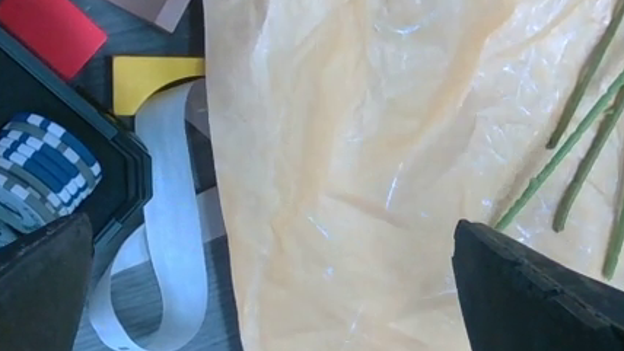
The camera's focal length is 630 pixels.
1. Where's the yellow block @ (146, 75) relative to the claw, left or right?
Left.
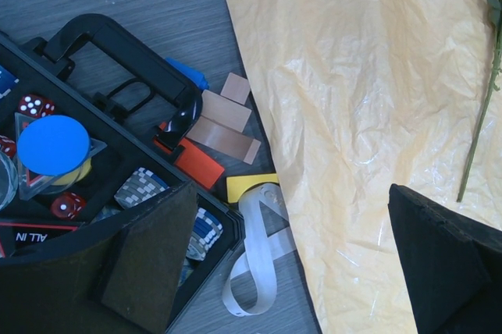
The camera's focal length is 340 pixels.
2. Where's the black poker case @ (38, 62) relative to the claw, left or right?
Left.
